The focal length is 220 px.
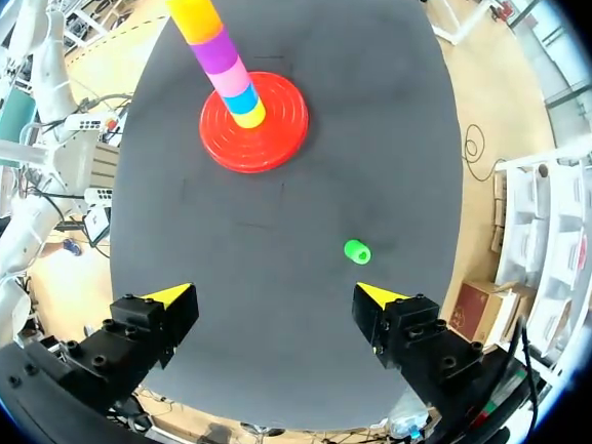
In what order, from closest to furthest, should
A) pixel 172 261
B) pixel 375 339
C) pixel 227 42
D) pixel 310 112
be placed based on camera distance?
pixel 375 339 < pixel 227 42 < pixel 310 112 < pixel 172 261

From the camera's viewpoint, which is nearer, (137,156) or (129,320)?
(129,320)

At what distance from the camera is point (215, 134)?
29.6 centimetres

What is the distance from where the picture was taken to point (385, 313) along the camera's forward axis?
0.258 ft

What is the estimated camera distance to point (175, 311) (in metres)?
0.082

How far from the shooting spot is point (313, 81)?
0.305 metres

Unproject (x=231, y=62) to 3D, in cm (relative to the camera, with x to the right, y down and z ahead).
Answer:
(-5.3, -13.7, 14.2)

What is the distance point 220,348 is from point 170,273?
170 millimetres

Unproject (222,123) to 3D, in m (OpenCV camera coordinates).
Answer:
(-0.111, -0.150, 0.293)

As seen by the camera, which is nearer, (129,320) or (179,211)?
(129,320)

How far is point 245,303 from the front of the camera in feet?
1.097

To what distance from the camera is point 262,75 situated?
28.3cm

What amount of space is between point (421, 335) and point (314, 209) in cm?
26.5

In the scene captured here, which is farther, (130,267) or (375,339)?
(130,267)

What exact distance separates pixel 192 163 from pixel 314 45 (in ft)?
1.012

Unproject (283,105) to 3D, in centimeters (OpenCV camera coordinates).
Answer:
(-1.6, -17.2, 28.6)

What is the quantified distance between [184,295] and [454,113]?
478mm

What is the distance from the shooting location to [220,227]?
12.89 inches

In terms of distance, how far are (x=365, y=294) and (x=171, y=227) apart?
341 mm

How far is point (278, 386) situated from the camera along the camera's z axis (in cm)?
34.6

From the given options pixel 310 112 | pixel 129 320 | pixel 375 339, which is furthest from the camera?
pixel 310 112

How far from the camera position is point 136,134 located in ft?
1.056

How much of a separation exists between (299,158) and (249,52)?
0.233m
